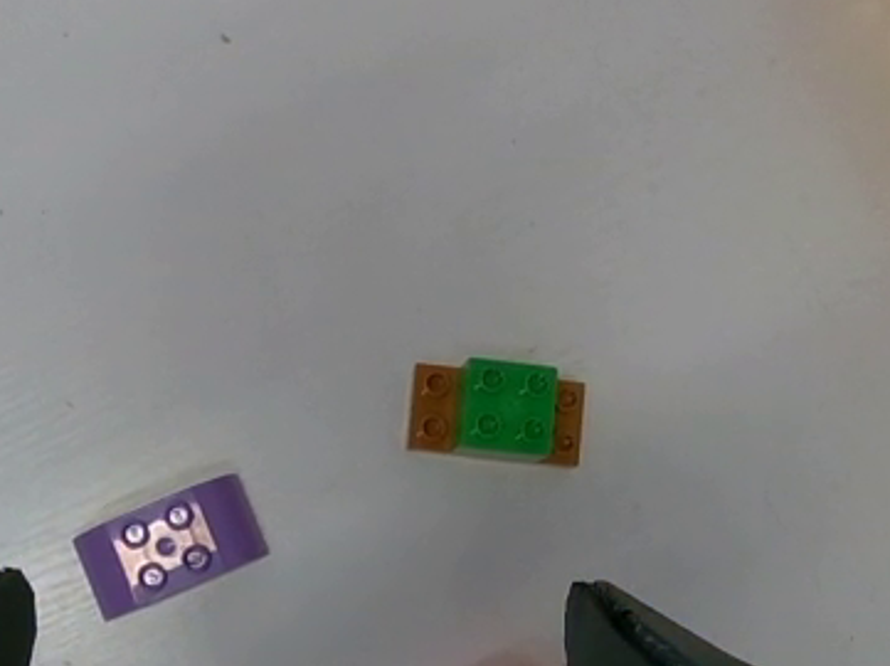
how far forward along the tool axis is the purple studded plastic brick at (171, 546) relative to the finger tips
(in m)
Approx. 0.110 m.
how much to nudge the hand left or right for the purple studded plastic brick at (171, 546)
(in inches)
Left by 2.0 in.
